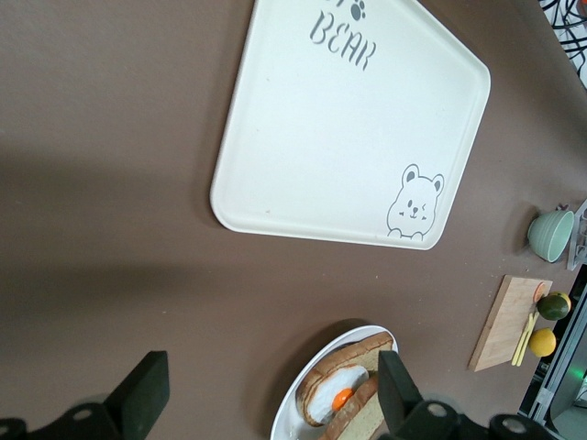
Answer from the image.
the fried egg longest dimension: 0.083 m
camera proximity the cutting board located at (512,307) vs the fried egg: the fried egg
